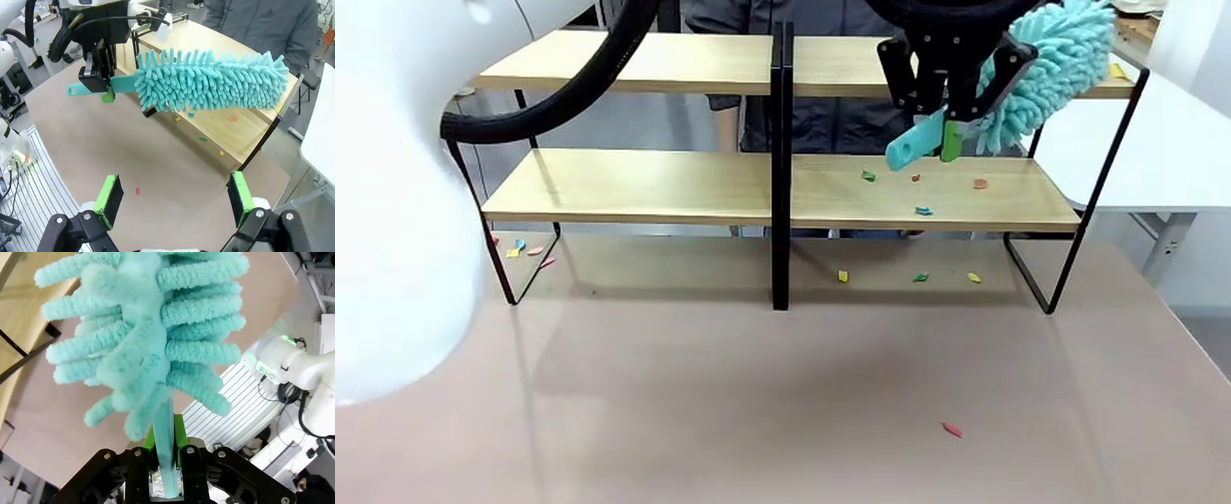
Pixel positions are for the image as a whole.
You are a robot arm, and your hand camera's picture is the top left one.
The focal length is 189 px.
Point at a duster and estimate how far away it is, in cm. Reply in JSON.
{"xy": [209, 78], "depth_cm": 29.0}
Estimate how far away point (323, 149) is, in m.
0.663
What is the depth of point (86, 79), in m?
0.235
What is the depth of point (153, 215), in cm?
53.1
